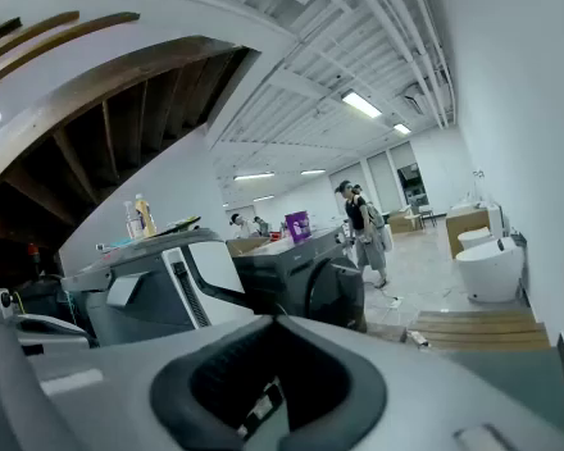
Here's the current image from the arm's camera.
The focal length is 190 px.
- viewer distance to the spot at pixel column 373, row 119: 3.36 m
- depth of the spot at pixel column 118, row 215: 1.50 m
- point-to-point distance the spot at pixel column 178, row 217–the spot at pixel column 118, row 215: 0.60 m
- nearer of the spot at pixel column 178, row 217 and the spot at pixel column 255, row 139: The spot at pixel column 178, row 217
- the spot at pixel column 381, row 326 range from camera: 1.32 m
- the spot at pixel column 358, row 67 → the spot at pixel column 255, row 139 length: 2.06 m
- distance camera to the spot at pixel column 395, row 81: 2.35 m
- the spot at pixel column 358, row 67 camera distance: 1.97 m
